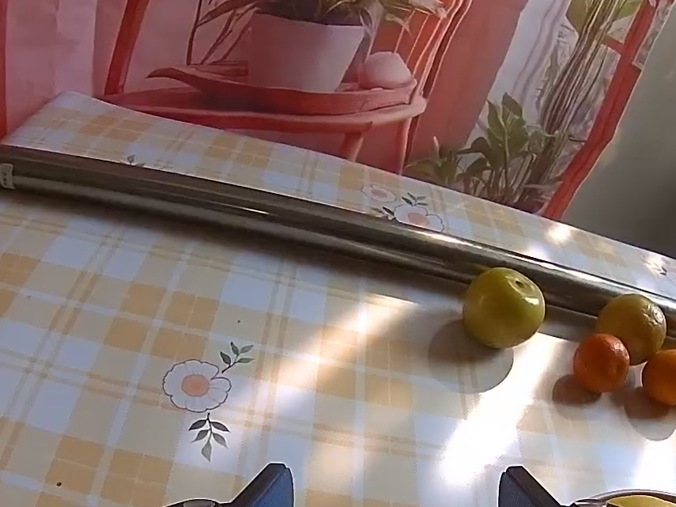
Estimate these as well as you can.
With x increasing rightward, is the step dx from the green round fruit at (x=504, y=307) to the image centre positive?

no

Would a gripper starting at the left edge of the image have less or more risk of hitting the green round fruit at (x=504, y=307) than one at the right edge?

less

